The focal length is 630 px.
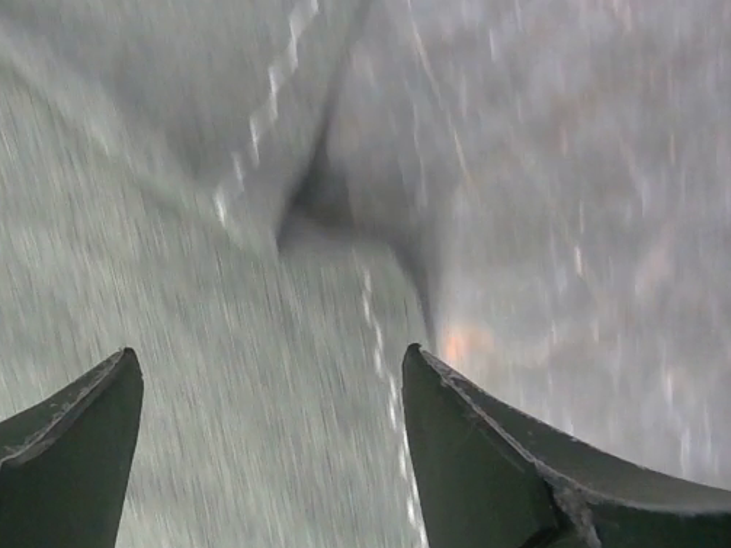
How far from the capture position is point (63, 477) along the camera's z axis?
0.086 m

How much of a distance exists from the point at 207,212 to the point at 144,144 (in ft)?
0.126

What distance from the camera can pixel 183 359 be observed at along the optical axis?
0.846ft

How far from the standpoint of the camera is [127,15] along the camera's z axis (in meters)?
0.246

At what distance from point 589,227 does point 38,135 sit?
0.739 feet

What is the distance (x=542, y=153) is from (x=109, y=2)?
0.182 m

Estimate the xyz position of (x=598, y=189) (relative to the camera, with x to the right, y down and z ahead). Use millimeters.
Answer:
(87, -32, 253)

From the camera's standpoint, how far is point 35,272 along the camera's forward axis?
255mm

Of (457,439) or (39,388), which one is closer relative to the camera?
(457,439)

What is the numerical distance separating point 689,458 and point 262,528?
17.4 centimetres

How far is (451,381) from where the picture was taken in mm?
122

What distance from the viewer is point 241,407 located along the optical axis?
26.0cm

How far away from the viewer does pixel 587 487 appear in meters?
0.074

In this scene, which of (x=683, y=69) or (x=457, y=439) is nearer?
(x=457, y=439)

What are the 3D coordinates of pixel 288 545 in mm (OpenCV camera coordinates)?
(-33, 117, 265)

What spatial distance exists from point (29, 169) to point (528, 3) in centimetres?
20.9

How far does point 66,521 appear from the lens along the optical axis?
0.286 ft

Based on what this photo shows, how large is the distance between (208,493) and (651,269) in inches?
7.89

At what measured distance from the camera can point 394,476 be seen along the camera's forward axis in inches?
10.33

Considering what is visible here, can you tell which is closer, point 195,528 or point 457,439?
point 457,439

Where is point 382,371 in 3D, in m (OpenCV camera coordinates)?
(0.006, 0.040, 0.259)
